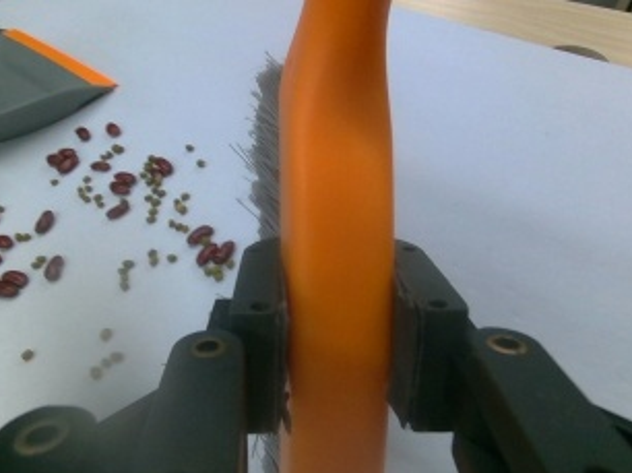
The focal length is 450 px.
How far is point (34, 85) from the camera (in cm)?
37.4
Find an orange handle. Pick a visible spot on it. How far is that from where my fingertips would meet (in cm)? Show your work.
Where the fingertips would meet: pixel (323, 273), depth ≈ 11.2 cm
Orange handle: pixel (335, 135), depth ≈ 7.9 cm
Ahead = object depth - fingertip depth = 7.9 - 11.2 = -3.3 cm
Right of the fingertips ≈ 0.0 cm
Down from the fingertips ≈ -2.6 cm
Distance = √(ahead² + right² + down²) = √((-3.3)² + 0.0² + (-2.6)²) = 4.2 cm
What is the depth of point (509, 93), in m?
0.290
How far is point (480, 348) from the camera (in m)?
0.069
